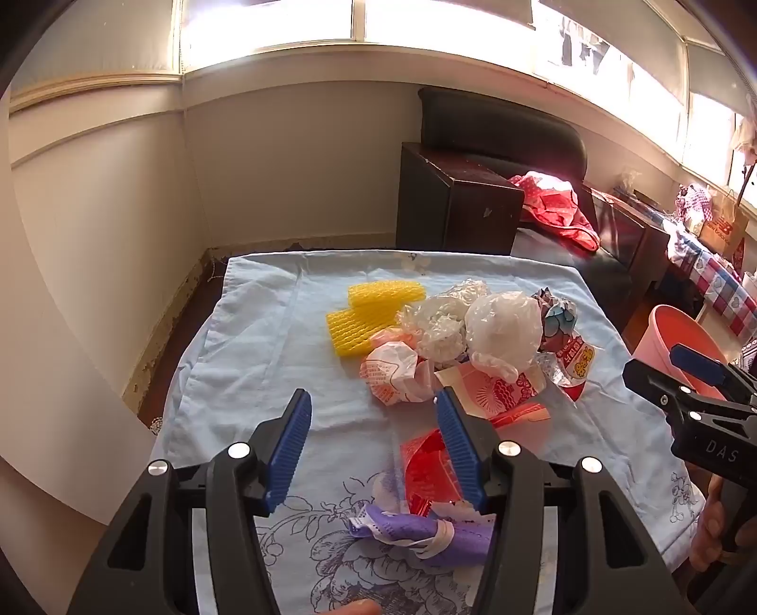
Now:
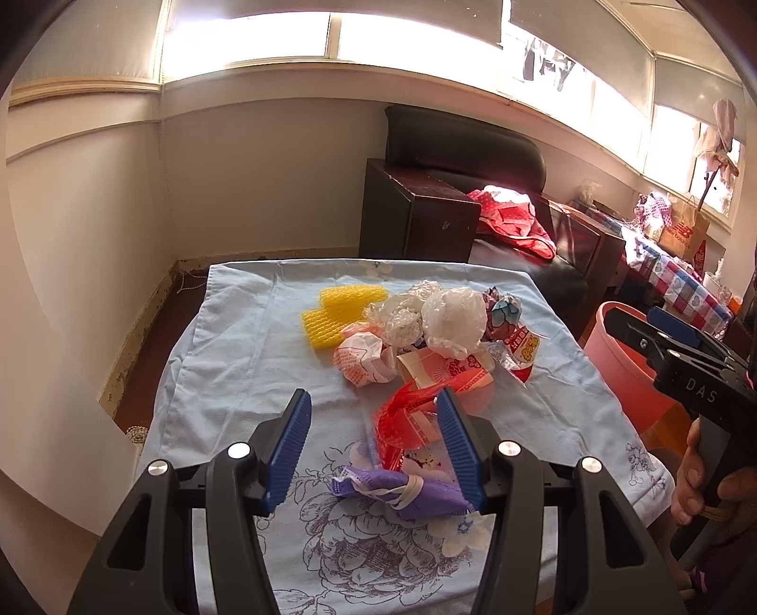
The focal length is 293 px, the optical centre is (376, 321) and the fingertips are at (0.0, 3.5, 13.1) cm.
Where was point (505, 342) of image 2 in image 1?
[557, 354]
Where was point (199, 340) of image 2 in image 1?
[212, 344]
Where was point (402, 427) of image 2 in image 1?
[435, 472]
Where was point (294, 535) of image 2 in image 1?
[303, 574]
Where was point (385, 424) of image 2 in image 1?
[416, 462]
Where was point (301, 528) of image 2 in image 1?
[311, 568]
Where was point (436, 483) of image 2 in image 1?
[469, 533]
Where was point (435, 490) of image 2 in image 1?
[467, 542]
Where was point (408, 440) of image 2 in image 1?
[440, 490]
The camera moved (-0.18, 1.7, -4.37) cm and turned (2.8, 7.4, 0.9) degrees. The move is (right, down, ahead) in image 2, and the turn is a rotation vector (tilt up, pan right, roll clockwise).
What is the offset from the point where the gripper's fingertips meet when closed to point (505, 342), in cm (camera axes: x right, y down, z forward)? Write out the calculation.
In image 1: (557, 354)
Lens distortion: too large to triangulate
Depth ≈ 28.4 cm
Right of the camera ≈ 13.5 cm
Down from the camera ≈ 2.2 cm
From the fingertips = (right, down, depth) - fingertips = (13.5, 2.2, 28.4) - (0.0, 3.5, 13.1) = (13.5, -1.3, 15.3) cm
Between the fingers? no
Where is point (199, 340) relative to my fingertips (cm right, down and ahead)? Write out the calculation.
In image 1: (212, 344)
Lens distortion: too large to triangulate
Depth ≈ 27.9 cm
Right of the camera ≈ -19.4 cm
Down from the camera ≈ 2.1 cm
From the fingertips = (right, down, depth) - fingertips = (-19.4, 2.1, 27.9) - (0.0, 3.5, 13.1) = (-19.4, -1.4, 14.8) cm
Between the fingers? no
